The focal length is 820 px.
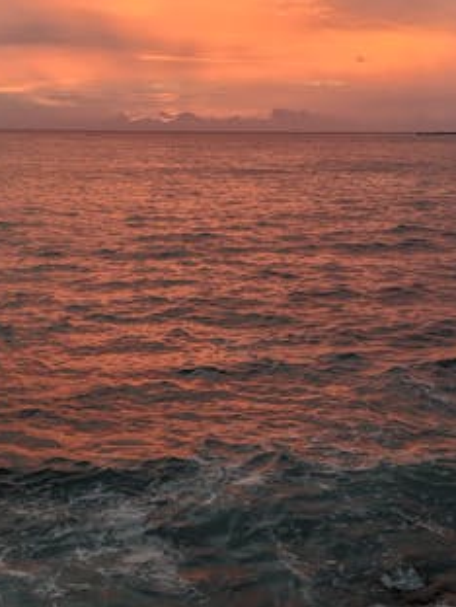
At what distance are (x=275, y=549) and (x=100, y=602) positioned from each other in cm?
319

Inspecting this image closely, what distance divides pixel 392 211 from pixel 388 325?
4391 centimetres

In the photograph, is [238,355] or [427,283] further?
[427,283]

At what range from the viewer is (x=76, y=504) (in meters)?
15.7

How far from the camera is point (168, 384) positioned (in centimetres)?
2309

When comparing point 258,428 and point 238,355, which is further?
point 238,355

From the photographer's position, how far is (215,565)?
13.8m

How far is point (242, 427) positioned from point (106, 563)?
6.73 meters

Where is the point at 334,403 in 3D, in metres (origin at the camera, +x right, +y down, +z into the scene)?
(2.68, 2.53, 21.42)

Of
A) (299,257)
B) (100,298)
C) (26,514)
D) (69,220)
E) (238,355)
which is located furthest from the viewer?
(69,220)

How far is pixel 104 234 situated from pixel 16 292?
20672mm

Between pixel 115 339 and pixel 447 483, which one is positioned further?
pixel 115 339

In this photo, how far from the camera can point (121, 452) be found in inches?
716

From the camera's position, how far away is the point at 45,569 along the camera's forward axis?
13.4 m

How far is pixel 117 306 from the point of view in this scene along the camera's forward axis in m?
33.1

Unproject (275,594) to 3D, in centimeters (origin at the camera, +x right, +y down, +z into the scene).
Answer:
(71, 441, 1295)

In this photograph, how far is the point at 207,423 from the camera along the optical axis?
20169 millimetres

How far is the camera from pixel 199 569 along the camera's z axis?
1369 cm

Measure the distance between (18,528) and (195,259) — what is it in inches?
1232

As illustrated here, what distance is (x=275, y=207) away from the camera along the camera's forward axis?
76.5 m

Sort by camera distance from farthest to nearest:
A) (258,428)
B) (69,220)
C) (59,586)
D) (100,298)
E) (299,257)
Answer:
1. (69,220)
2. (299,257)
3. (100,298)
4. (258,428)
5. (59,586)

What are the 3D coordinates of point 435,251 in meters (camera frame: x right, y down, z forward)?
(11.70, -2.96, 47.28)

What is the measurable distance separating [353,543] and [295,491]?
206 centimetres
